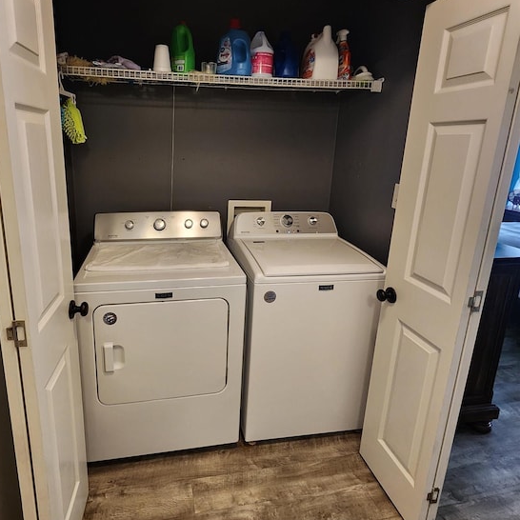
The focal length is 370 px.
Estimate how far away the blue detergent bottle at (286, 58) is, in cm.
198.9
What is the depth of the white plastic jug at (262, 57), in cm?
185.6
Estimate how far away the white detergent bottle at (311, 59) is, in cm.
194.3
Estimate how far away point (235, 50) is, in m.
1.876
